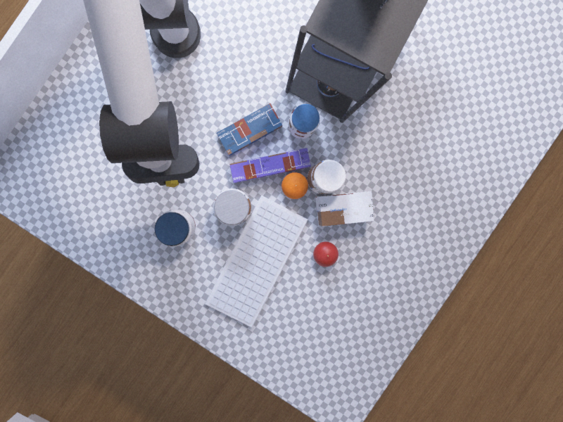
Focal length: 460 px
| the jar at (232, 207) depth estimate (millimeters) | 1042 |
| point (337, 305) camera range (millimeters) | 1165 |
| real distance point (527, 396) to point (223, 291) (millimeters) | 1473 |
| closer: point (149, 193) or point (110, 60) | point (110, 60) |
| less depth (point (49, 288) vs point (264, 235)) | point (264, 235) |
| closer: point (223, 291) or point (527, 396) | point (223, 291) |
